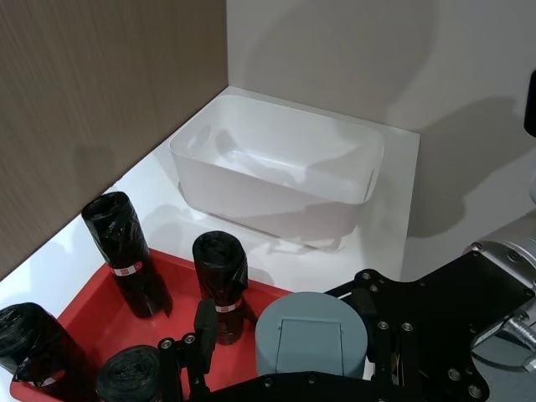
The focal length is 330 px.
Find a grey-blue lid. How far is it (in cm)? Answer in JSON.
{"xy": [307, 331], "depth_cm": 15.1}
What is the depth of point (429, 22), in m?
0.606
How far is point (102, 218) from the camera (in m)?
0.302
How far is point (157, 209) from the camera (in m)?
0.538
